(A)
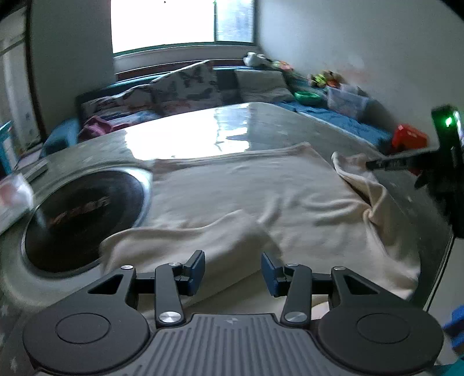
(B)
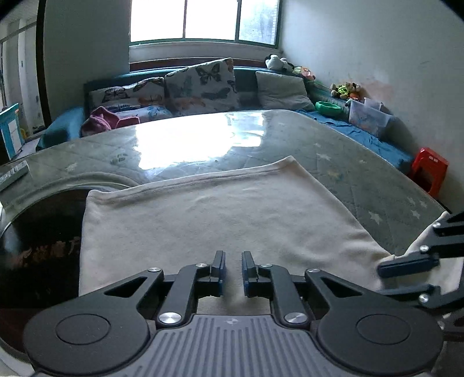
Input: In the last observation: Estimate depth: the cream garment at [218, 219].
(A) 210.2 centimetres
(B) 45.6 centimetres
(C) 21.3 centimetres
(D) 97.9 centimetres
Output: (C)
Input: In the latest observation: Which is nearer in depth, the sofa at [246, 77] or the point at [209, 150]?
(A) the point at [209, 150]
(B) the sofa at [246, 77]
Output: (A)
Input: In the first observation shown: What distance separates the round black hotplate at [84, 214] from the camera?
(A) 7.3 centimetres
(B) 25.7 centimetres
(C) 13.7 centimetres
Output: (B)
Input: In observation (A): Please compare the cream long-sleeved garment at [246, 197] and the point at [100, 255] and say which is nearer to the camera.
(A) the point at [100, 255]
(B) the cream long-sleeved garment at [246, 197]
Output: (A)
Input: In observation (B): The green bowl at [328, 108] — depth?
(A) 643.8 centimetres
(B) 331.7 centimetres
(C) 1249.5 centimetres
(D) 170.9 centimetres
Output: (D)
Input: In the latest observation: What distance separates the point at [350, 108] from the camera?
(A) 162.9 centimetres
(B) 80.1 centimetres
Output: (A)
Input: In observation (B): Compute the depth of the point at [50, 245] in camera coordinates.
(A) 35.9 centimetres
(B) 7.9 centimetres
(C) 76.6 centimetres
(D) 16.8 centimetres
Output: (D)
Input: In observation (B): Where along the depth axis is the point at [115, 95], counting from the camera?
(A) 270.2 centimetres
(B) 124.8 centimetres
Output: (B)
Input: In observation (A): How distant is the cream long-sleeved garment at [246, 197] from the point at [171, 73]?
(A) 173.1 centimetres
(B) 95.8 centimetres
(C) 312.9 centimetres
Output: (A)
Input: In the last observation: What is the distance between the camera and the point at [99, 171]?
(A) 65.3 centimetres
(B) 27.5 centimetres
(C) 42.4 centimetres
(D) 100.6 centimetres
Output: (B)
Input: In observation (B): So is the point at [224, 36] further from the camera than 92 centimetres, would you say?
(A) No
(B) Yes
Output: (B)
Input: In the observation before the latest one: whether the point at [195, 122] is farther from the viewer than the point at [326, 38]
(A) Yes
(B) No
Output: (B)
